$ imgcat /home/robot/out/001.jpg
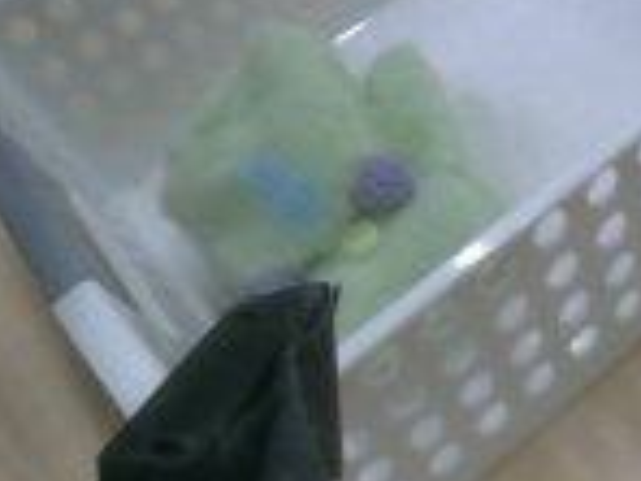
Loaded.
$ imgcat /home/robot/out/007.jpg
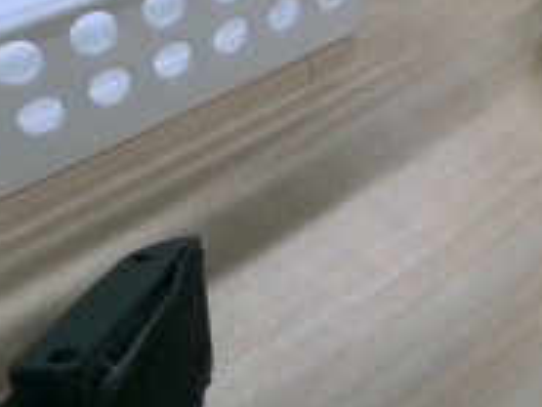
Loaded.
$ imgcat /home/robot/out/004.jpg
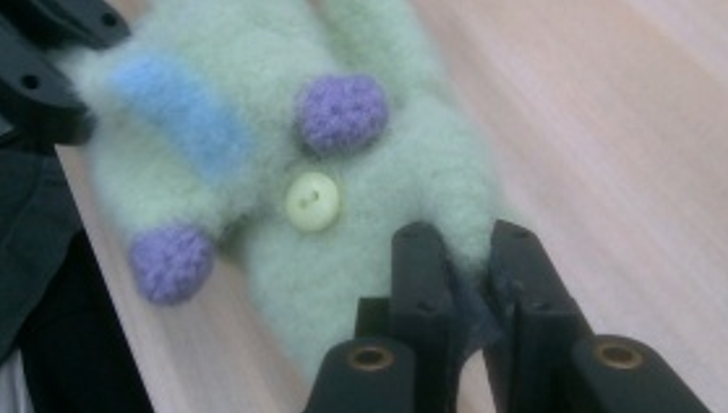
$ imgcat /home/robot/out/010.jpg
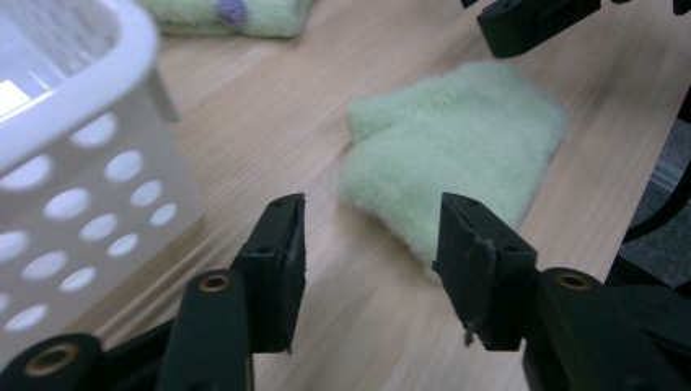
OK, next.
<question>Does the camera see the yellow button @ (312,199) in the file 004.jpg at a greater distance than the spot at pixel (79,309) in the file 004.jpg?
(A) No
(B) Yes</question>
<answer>A</answer>
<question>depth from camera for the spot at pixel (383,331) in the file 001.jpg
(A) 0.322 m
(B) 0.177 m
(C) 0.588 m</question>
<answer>B</answer>
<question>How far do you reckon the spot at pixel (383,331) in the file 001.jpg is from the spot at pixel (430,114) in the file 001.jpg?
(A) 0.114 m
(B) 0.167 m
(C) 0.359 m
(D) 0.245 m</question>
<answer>A</answer>
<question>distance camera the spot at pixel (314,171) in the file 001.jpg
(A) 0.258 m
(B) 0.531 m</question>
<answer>A</answer>
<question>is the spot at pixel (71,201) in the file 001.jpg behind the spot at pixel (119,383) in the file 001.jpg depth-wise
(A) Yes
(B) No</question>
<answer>A</answer>
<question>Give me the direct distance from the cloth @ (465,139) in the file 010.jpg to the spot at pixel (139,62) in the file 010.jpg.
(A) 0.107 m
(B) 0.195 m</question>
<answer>A</answer>
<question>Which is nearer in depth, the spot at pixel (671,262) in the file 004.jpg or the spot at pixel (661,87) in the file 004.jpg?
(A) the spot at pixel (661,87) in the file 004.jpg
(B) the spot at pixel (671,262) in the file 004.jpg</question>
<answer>B</answer>
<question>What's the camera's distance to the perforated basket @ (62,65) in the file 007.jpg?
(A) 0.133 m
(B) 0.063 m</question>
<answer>A</answer>
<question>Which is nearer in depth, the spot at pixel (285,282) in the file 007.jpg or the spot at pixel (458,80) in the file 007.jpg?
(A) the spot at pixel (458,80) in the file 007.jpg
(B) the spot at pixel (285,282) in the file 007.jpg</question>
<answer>B</answer>
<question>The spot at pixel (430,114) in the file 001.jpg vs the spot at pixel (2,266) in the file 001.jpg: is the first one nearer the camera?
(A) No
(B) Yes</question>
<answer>B</answer>
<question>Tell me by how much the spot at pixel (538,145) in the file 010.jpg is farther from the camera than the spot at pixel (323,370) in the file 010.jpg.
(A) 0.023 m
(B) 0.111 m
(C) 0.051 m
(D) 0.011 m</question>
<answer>A</answer>
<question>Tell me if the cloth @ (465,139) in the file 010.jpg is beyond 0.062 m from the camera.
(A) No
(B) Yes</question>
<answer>B</answer>
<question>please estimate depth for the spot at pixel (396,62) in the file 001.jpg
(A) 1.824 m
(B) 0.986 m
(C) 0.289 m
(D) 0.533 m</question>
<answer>C</answer>
